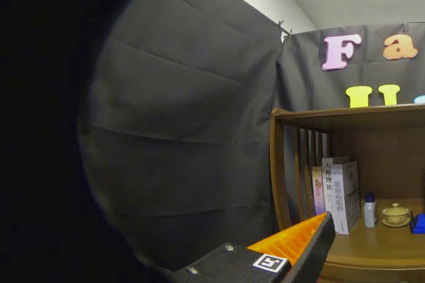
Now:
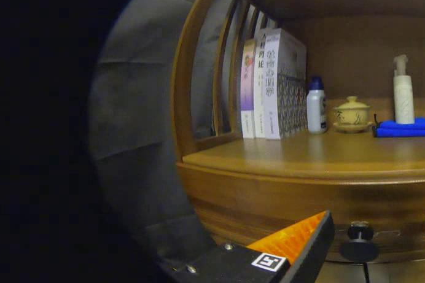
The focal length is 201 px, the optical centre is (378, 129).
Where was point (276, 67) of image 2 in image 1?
[342, 193]
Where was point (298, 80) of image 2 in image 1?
[354, 190]
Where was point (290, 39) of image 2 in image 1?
[348, 166]
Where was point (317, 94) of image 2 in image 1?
[371, 205]
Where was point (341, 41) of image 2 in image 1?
[383, 153]
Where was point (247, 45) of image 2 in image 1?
[314, 171]
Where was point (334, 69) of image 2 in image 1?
[379, 175]
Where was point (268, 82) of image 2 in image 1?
[338, 203]
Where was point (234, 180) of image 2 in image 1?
[334, 271]
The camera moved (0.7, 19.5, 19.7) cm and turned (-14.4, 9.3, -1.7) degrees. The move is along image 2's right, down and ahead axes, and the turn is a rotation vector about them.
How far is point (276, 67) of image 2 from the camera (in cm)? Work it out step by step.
Match in image 1: (342, 193)
Lens distortion: too large to triangulate
Estimated depth ~ 32.8 cm
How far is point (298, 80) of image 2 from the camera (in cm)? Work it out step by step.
Match in image 1: (354, 190)
Lens distortion: too large to triangulate
Estimated depth ~ 45.0 cm
